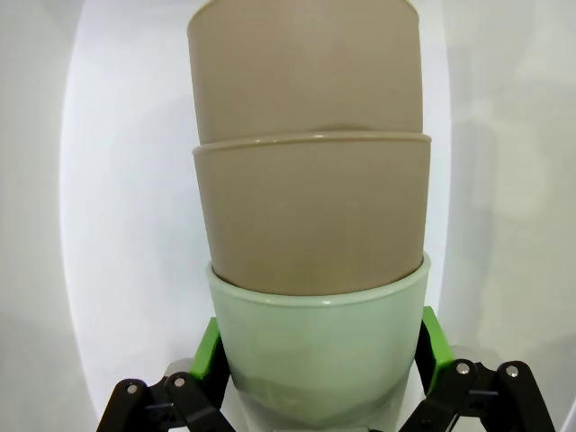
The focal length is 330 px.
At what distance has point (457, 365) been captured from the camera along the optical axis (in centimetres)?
8.8

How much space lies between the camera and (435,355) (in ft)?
0.31

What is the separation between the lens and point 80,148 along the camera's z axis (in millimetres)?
158

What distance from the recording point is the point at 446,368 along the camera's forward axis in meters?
0.09

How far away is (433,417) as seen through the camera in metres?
0.07

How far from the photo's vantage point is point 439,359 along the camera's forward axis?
9.3cm

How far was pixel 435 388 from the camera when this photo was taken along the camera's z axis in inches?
3.14

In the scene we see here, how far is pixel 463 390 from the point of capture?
7.7 cm

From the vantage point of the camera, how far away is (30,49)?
0.12m
